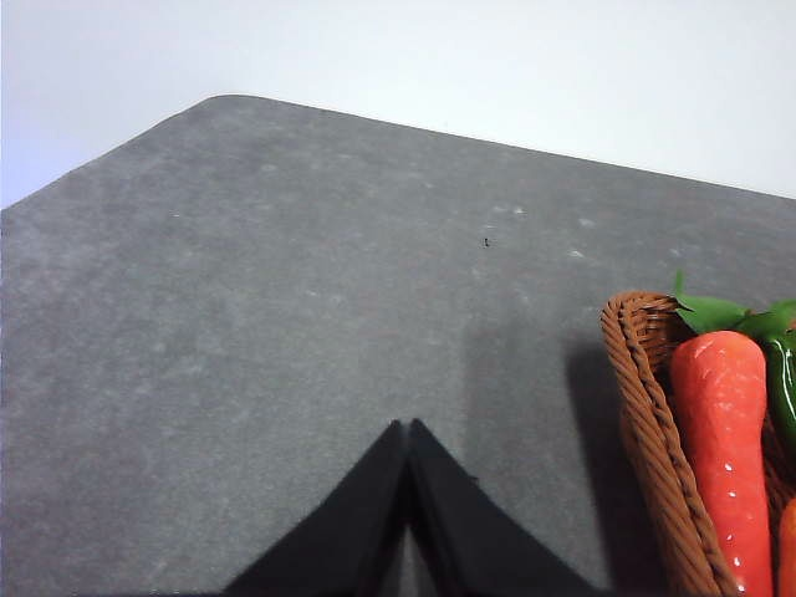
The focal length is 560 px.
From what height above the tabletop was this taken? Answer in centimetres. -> ~21.4 cm
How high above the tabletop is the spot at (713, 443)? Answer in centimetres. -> ~5.0 cm
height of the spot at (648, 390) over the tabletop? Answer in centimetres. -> ~6.7 cm
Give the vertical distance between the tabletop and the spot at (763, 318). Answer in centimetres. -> ~7.3 cm
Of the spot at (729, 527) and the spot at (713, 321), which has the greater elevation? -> the spot at (713, 321)
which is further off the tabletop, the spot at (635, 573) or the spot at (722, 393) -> the spot at (722, 393)
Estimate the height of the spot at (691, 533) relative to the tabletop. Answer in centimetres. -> ~6.7 cm
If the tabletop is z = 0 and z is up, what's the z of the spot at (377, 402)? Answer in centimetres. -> ~0.0 cm
